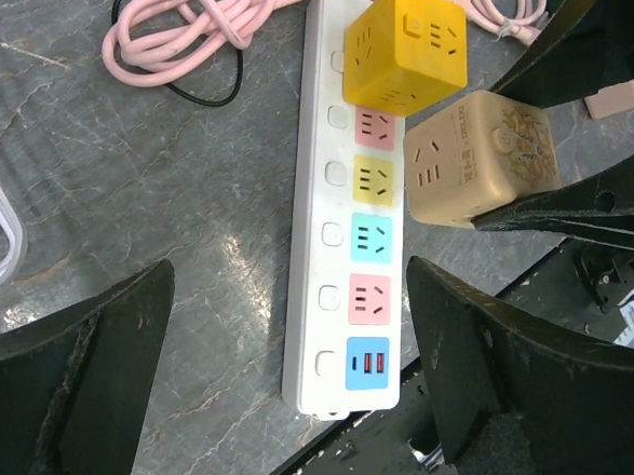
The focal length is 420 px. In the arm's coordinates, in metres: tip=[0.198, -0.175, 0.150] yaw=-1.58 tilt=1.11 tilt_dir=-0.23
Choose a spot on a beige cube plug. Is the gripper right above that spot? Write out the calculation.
Beige cube plug: at (481, 155)
Going straight down, the gripper lands at: (208, 282)
Offset right in the image ≈ 0.097 m
Offset up in the image ≈ 0.054 m
Image right, in the arm's axes = (cos(yaw), sin(yaw)) = (cos(-1.58), sin(-1.58)) = (-0.009, -1.000)
Image up, in the arm's axes = (-sin(yaw), cos(yaw)) = (1.000, -0.009)
Move = offset right * image right + offset up * image up = 0.097 * (-0.009, -1.000) + 0.054 * (1.000, -0.009) = (0.053, -0.097) m
New position = tip + move = (0.198, -0.175) + (0.053, -0.097) = (0.251, -0.272) m
Distance to move = sqrt(0.053^2 + (-0.097)^2) = 0.111 m
Lined up (within 0.02 m)? 0.111 >= 0.02, so no
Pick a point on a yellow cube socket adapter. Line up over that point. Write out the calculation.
Yellow cube socket adapter: at (404, 53)
Going straight down, the gripper lands at: (208, 282)
Offset right in the image ≈ 0.093 m
Offset up in the image ≈ 0.133 m
Image right, in the arm's axes = (cos(yaw), sin(yaw)) = (cos(-1.58), sin(-1.58)) = (-0.009, -1.000)
Image up, in the arm's axes = (-sin(yaw), cos(yaw)) = (1.000, -0.009)
Move = offset right * image right + offset up * image up = 0.093 * (-0.009, -1.000) + 0.133 * (1.000, -0.009) = (0.132, -0.094) m
New position = tip + move = (0.198, -0.175) + (0.132, -0.094) = (0.330, -0.269) m
Distance to move = sqrt(0.132^2 + (-0.094)^2) = 0.162 m
Lined up before the move (within 0.02 m)? 0.162 >= 0.02, so no
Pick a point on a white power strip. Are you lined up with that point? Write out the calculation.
White power strip: at (342, 361)
Going straight down, the gripper lands at: (208, 282)
Offset right in the image ≈ 0.082 m
Offset up in the image ≈ -0.051 m
Image right, in the arm's axes = (cos(yaw), sin(yaw)) = (cos(-1.58), sin(-1.58)) = (-0.009, -1.000)
Image up, in the arm's axes = (-sin(yaw), cos(yaw)) = (1.000, -0.009)
Move = offset right * image right + offset up * image up = 0.082 * (-0.009, -1.000) + (-0.051) * (1.000, -0.009) = (-0.052, -0.082) m
New position = tip + move = (0.198, -0.175) + (-0.052, -0.082) = (0.146, -0.257) m
Distance to move = sqrt((-0.052)^2 + (-0.082)^2) = 0.097 m
Lined up (within 0.02 m)? 0.097 >= 0.02, so no
